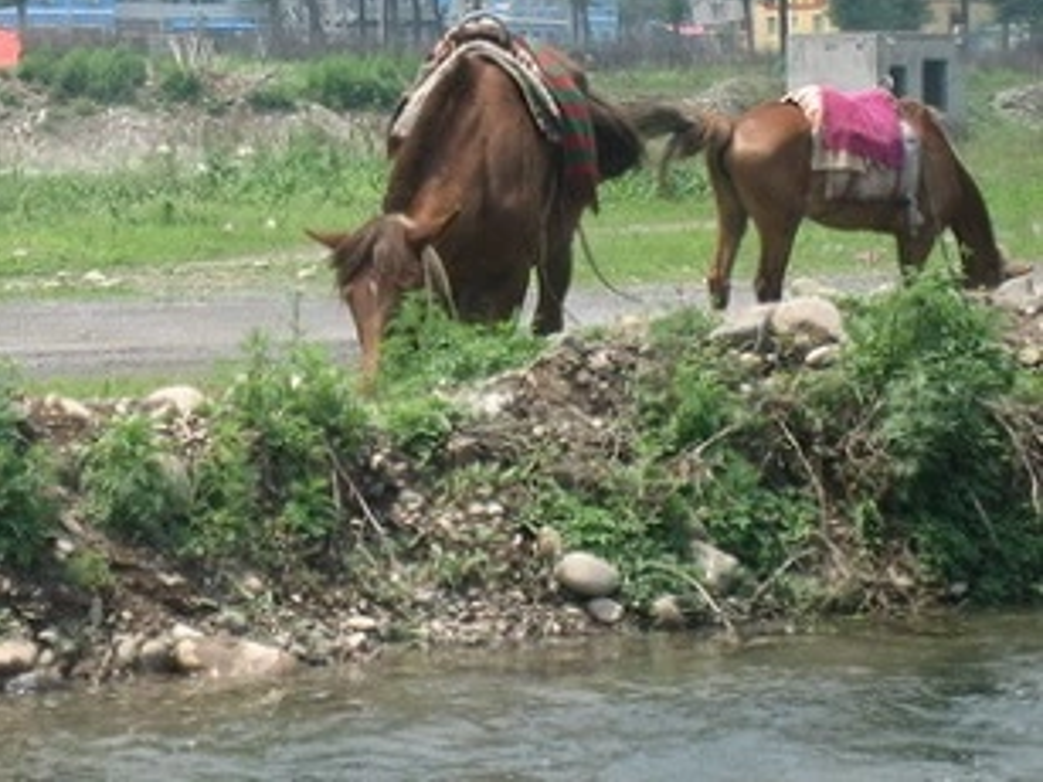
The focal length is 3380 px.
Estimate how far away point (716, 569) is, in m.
15.695
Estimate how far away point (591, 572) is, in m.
15.453
